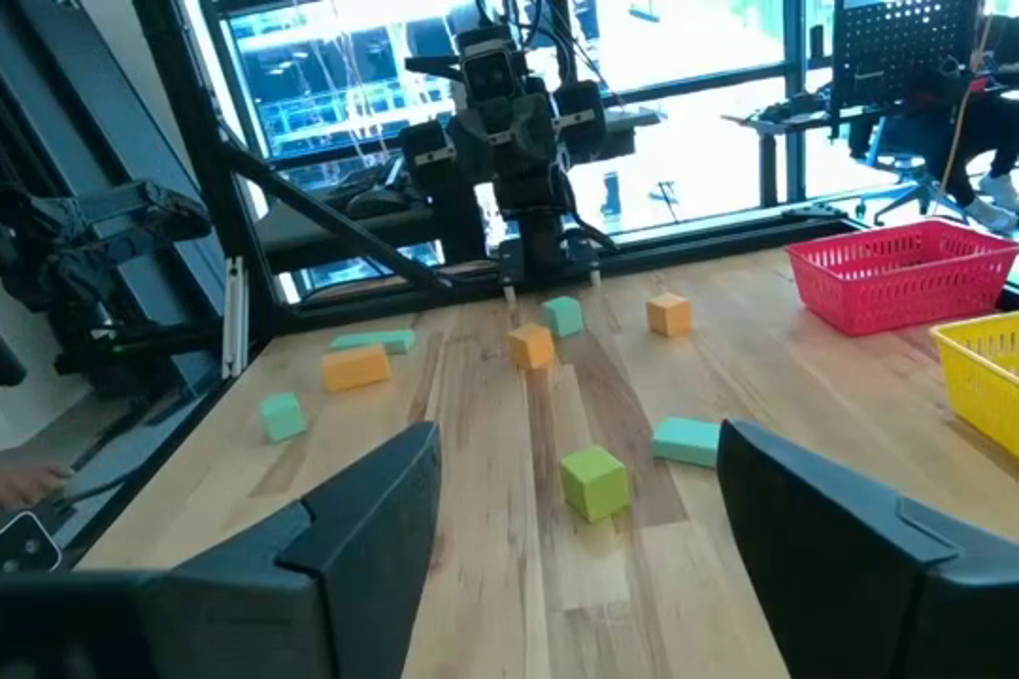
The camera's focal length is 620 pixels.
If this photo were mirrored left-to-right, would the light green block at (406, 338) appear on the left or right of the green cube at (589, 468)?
right
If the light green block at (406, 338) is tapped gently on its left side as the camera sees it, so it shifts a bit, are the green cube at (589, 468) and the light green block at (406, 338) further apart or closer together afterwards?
closer together
